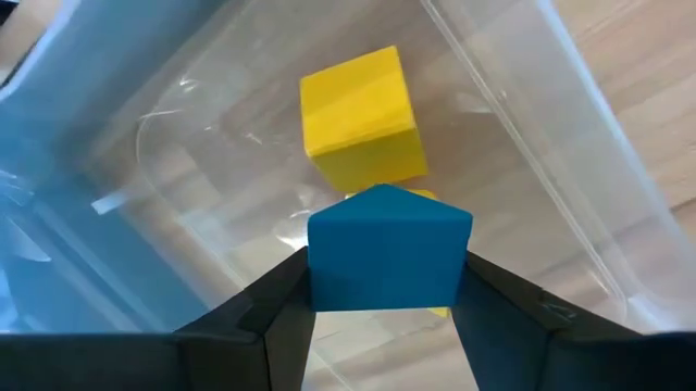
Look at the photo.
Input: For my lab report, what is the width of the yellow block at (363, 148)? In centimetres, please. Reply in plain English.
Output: The breadth of the yellow block at (363, 148) is about 2.9 cm.
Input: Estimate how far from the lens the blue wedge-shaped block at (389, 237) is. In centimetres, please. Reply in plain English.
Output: The distance from the camera to the blue wedge-shaped block at (389, 237) is 8.2 cm.
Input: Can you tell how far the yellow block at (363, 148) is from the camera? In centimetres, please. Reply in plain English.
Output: The camera is separated from the yellow block at (363, 148) by 9.3 cm.
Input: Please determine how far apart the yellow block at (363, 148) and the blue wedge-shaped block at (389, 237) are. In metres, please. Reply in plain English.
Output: The distance from the yellow block at (363, 148) to the blue wedge-shaped block at (389, 237) is 0.026 m.
